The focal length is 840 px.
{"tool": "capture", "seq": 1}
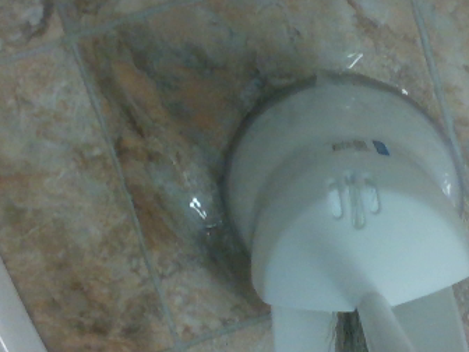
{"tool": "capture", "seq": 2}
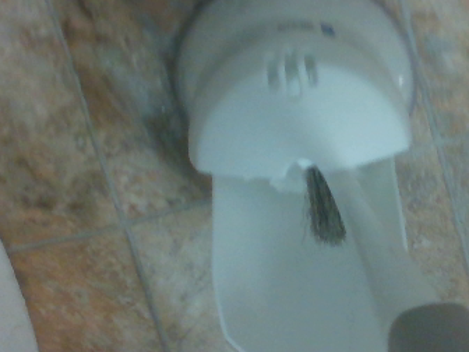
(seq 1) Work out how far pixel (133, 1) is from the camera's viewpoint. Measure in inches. 14.1 inches.
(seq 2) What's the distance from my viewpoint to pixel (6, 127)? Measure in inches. 19.5 inches.
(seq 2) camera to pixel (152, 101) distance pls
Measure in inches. 19.0 inches.
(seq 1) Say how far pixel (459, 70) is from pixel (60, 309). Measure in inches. 8.2 inches.
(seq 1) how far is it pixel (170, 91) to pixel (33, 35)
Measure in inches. 2.5 inches.
